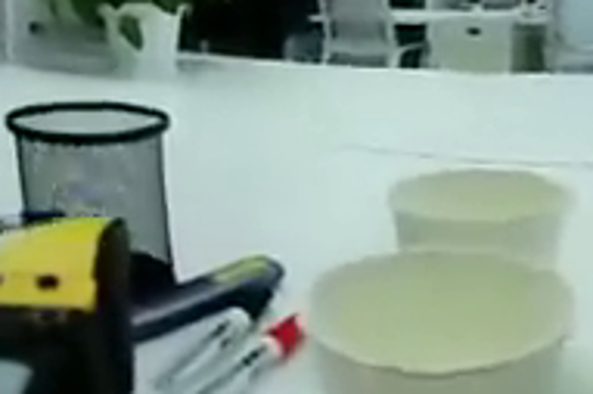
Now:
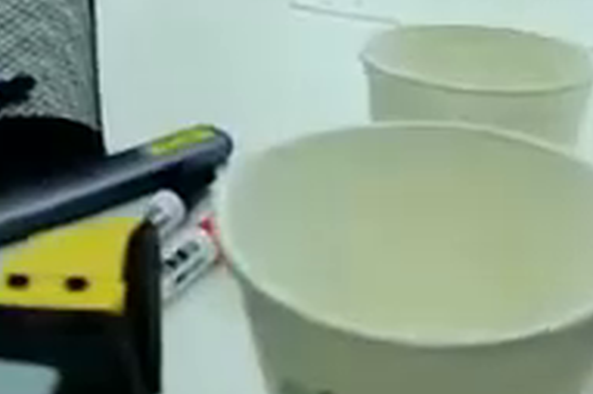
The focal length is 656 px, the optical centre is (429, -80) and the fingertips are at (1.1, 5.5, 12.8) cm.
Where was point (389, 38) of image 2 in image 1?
[409, 184]
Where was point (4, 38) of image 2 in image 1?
[90, 195]
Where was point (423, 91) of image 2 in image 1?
[441, 224]
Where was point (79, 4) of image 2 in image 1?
[150, 166]
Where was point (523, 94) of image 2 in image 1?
[528, 221]
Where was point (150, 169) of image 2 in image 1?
[217, 292]
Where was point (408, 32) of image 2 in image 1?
[425, 177]
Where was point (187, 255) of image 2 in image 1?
[258, 355]
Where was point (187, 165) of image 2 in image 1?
[248, 288]
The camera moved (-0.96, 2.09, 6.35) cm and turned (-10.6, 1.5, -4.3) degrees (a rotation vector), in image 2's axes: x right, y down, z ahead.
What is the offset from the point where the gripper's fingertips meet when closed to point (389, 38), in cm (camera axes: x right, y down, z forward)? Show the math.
Match in image 1: (409, 184)
Lens distortion: too large to triangulate
Depth by eye ≈ 21.7 cm
Right of the camera = (x - centre x) · depth / focal length = (389 - 429) · 21.7 / 656 = -1.3 cm
Down from the camera = (y - centre y) · depth / focal length = (38 - (-80)) · 21.7 / 656 = 3.9 cm
Offset = (right, down, depth) - fingertips = (-1.3, 3.9, 21.7) - (1.1, 5.5, 12.8) = (-2.4, -1.6, 8.9) cm
Between the fingers? no
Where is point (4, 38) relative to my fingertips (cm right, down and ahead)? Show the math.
Match in image 1: (90, 195)
Lens distortion: too large to triangulate
Depth by eye ≈ 20.6 cm
Right of the camera ≈ -16.0 cm
Down from the camera ≈ 4.5 cm
Offset = (right, down, depth) - fingertips = (-16.0, 4.5, 20.6) - (1.1, 5.5, 12.8) = (-17.1, -1.0, 7.8) cm
Between the fingers? no
